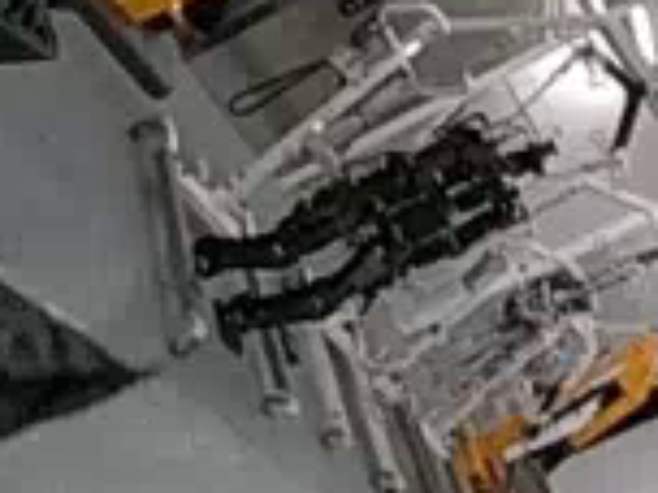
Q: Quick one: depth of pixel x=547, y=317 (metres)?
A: 4.631 m.
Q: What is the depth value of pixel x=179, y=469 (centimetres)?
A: It's roughly 278.6 cm from the lens.
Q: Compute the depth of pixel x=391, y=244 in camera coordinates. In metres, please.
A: It's roughly 3.284 m from the lens.
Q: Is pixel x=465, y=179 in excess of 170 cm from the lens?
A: yes
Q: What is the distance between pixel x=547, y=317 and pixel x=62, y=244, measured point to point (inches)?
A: 103.6 in or so.
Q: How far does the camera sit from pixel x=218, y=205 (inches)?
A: Roughly 149.6 in.
